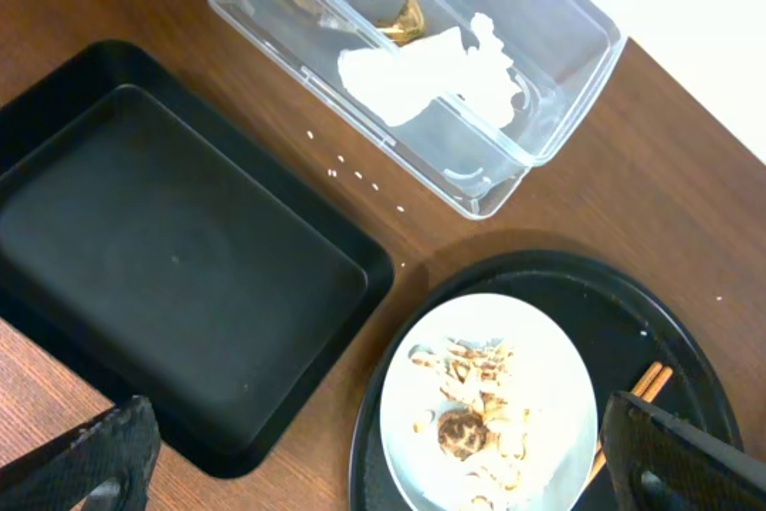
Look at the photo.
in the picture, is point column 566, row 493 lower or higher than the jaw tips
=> lower
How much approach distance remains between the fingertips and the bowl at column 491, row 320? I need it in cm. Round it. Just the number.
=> 24
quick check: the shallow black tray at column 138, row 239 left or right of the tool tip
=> left
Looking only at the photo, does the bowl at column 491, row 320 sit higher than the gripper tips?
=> yes
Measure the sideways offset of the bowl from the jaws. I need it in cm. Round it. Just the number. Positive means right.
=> +9
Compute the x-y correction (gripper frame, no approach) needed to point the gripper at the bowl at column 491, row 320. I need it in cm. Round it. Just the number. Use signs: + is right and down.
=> +9, +14
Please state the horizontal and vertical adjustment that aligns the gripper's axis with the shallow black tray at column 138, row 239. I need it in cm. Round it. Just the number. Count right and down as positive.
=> -18, +6
